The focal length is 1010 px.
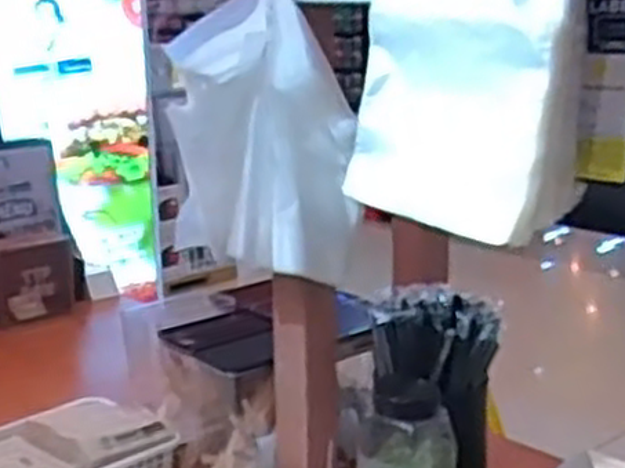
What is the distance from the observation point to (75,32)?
9.201ft

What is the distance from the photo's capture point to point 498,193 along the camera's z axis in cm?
80.8

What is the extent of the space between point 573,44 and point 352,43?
289 mm

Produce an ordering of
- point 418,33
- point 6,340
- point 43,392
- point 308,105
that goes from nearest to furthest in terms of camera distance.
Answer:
1. point 418,33
2. point 308,105
3. point 43,392
4. point 6,340

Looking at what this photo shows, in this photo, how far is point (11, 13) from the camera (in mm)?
2698

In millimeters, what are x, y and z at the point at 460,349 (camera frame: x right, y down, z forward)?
(158, 124, 1098)

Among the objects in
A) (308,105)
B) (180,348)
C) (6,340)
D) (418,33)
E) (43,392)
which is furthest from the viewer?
(6,340)

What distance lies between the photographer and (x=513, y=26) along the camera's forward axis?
0.78m

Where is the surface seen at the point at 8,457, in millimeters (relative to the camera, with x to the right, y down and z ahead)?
(-360, 266, 1181)

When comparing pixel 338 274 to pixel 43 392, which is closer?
pixel 338 274

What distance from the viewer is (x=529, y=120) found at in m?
0.78

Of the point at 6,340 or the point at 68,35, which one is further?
the point at 68,35

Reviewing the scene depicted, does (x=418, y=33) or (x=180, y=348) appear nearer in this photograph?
(x=418, y=33)

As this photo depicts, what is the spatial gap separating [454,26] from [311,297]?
387 millimetres

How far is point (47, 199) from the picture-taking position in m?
1.99

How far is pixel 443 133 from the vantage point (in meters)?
0.84

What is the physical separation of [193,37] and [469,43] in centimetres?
34.5

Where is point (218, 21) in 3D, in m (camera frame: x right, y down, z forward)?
(-0.096, -0.216, 1.032)

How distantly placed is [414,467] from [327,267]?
220mm

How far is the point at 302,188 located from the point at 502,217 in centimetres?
26.7

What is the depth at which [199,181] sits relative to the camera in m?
1.06

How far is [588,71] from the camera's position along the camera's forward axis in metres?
0.85

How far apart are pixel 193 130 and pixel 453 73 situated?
1.037ft
